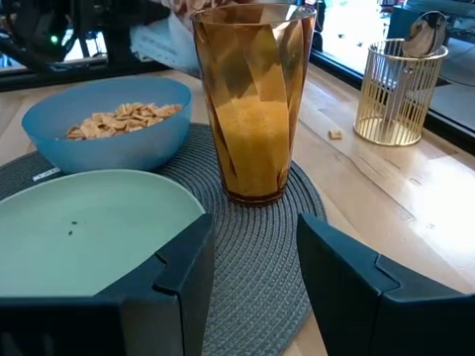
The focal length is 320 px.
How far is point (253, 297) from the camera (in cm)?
22.0
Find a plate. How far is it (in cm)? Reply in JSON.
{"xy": [50, 245], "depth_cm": 26.3}
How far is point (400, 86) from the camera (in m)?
0.35
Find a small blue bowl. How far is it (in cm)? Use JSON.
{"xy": [141, 149], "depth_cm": 31.0}
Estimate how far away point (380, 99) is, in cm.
36.8
